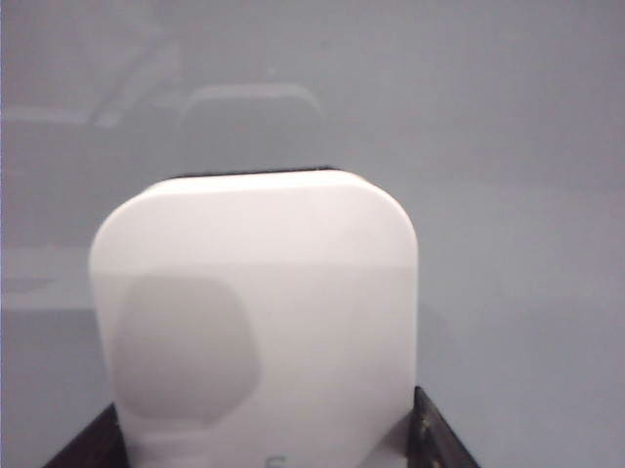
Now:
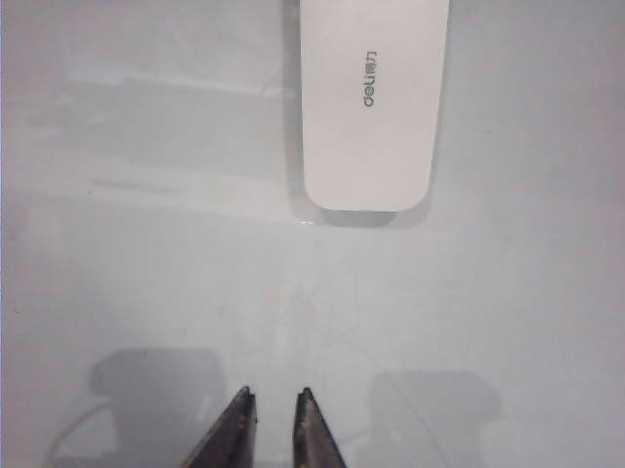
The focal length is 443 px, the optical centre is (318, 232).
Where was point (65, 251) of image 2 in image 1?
out of view
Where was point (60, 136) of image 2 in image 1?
out of view
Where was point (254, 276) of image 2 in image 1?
out of view
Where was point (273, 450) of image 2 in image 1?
out of view
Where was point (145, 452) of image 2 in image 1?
out of view
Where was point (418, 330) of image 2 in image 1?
out of view
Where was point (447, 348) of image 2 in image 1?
out of view
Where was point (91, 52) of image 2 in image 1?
out of view
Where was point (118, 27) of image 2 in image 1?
out of view
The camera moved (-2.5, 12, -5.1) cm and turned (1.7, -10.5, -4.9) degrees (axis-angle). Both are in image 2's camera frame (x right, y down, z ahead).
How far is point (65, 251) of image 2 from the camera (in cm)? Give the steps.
Match in image 1: out of view, so can't triangulate
Estimated depth ~ 25.6 cm
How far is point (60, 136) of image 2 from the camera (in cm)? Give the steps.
Match in image 1: out of view, so can't triangulate
Estimated depth ~ 23.1 cm
